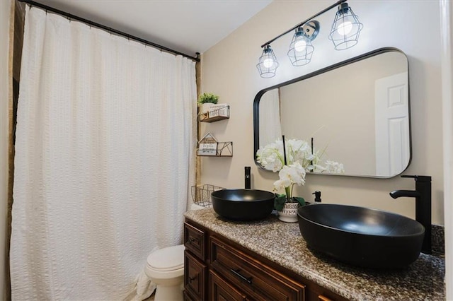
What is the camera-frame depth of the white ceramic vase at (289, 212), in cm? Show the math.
Edges: (277, 212), (297, 212)
Physical size across the line of sight ≈ 11.5 cm
Size in pixels = 297 - 277 = 20 px
Focal length ≈ 210 px
Depth = focal length * physical size / size in pixels = 210 * 11.5 / 20 = 120.8 cm
